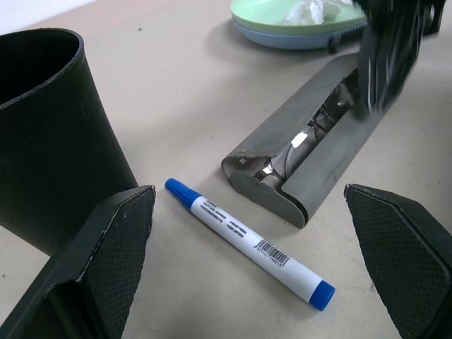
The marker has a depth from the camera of 13.8 cm.
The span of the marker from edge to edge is 1.3 cm.
